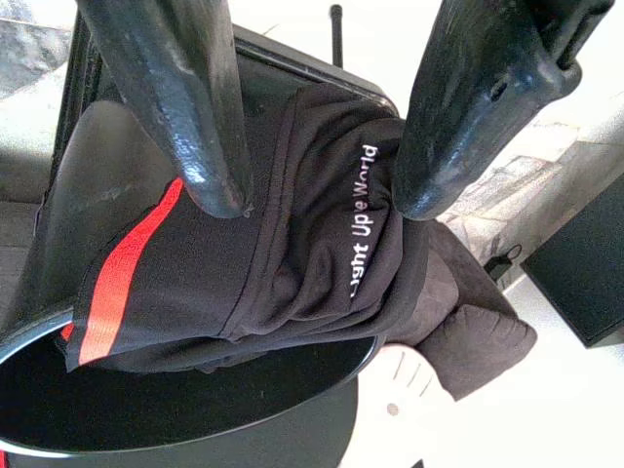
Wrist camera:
How far is pixel column 329, row 226 to the garment located at column 292, row 254, in cm? about 2.3 centimeters
Straight-line distance, pixel column 553, row 90 to pixel column 145, row 413, in cm? about 43.2 centimeters
Distance of pixel column 166, row 405 from the lens, in cm? about 39.6 centimeters
Could you figure out which of pixel column 267, row 401 and pixel column 269, row 264 is farther away? pixel column 267, row 401
camera to pixel column 329, row 226 distance pls
I need it in cm. about 19.3 centimeters
Check if the garment located at column 292, row 254 is closer to camera than pixel column 553, row 90. no
distance from camera to pixel column 288, row 199, in cm? about 19.7 centimeters
Pixel column 145, row 413 — depth, in cm? about 38.4 centimeters
